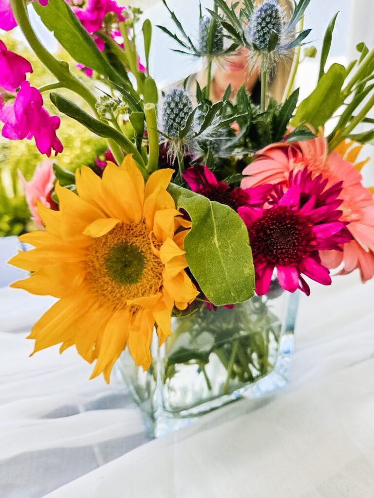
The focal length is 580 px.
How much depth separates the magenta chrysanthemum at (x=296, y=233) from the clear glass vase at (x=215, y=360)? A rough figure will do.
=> 0.10 meters
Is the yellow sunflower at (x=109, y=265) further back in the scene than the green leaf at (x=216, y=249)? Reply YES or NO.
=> YES
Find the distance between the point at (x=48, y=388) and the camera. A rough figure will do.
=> 0.48 meters
